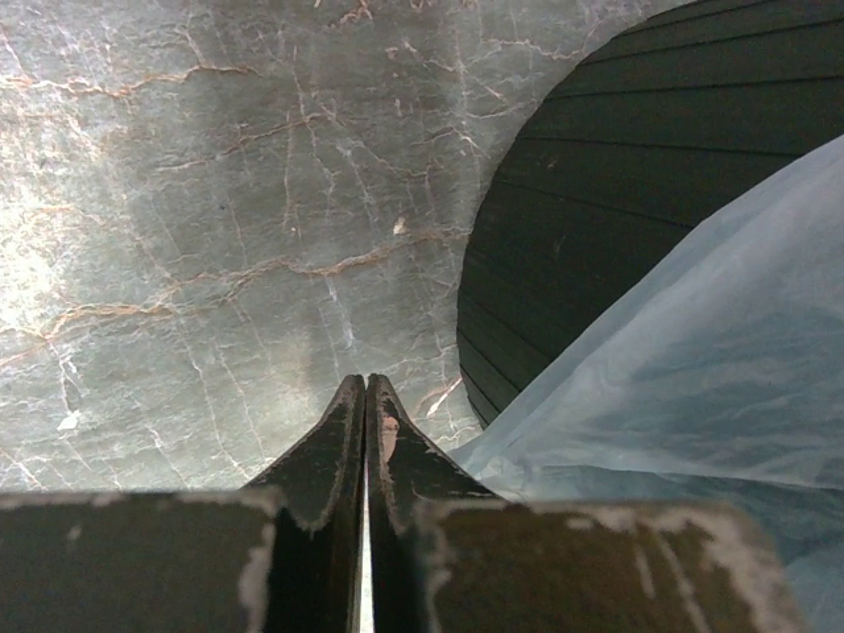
Figure out the distance from the fingertips to the trash bag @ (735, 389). (Unit: mm) Format: JSON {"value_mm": 82}
